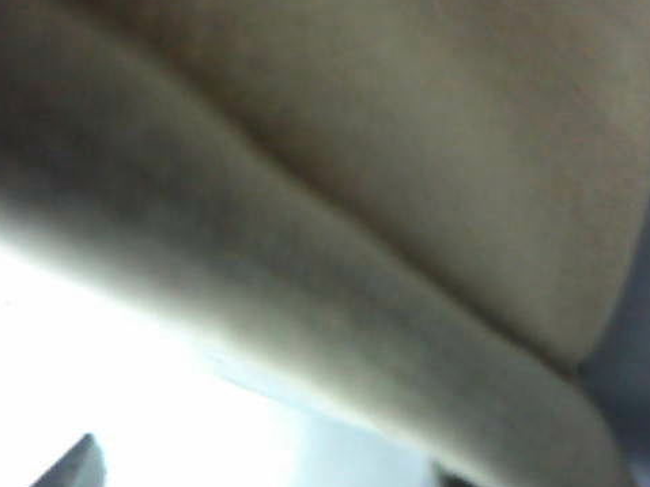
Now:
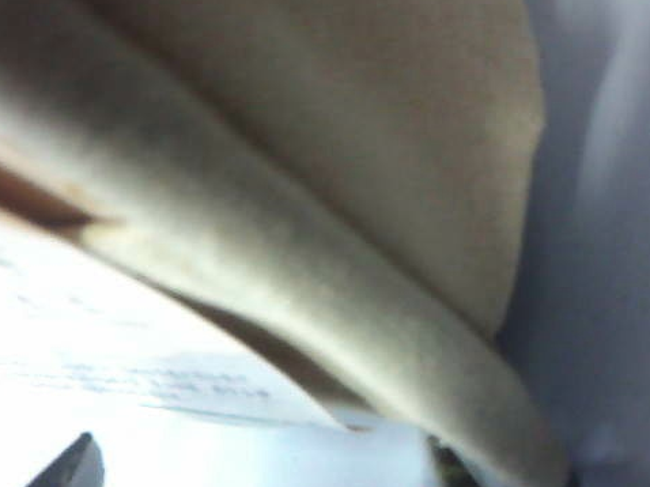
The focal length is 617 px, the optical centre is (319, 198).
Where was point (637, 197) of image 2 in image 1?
out of view
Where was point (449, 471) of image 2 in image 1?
on the gripper
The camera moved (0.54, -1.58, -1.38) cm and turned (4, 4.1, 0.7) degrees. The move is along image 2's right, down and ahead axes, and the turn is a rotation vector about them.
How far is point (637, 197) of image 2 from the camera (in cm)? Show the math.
Match in image 1: out of view, so can't triangulate
Depth by eye ≈ 10.4 cm
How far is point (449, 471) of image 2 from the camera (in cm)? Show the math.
Match in image 1: it moves with the camera, so can't triangulate
Depth by eye ≈ 8.9 cm
